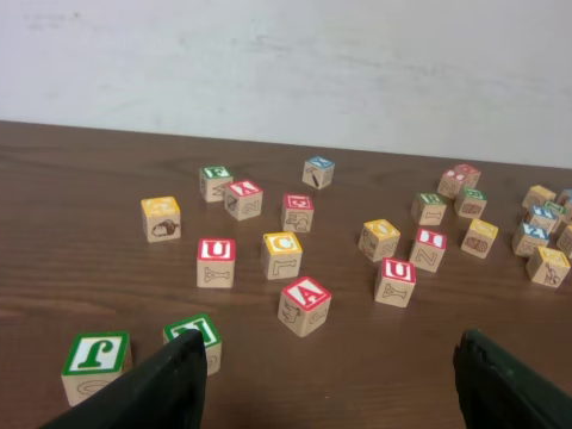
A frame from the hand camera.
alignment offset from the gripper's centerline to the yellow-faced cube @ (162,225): 15.4 cm left and 9.5 cm down
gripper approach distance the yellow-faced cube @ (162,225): 24.7 cm
